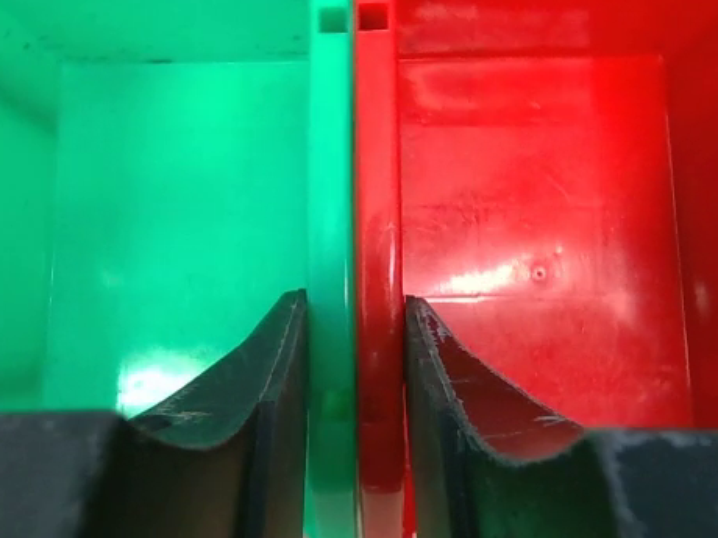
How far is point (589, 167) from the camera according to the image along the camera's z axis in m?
0.21

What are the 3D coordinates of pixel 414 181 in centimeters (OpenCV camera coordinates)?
(1.9, -3.0, 20.7)

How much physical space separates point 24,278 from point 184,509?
17.0 cm

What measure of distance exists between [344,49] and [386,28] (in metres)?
0.01

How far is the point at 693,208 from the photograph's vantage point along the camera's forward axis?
19.5 centimetres

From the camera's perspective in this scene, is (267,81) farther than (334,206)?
Yes

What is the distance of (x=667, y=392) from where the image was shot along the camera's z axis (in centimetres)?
19.8

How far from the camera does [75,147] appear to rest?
0.21 m

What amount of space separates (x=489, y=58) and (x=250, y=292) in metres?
0.12

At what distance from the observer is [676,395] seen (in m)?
0.20

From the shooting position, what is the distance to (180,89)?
0.692ft

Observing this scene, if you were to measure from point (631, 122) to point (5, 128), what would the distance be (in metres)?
0.20

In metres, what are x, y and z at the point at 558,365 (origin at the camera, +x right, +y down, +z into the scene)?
(0.064, 0.031, 0.200)

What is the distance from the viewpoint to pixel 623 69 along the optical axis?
0.683 feet

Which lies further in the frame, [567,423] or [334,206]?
[334,206]

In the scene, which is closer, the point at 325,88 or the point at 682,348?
the point at 325,88

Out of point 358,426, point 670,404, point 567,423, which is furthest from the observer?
point 670,404

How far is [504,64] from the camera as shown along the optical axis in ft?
0.69

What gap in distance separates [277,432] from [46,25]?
0.17m

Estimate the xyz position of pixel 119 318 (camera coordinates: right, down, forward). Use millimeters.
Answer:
(-79, 16, 204)

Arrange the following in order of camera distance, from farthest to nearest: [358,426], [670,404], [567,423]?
[670,404] > [358,426] > [567,423]

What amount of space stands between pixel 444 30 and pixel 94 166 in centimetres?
12.6

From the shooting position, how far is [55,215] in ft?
0.68
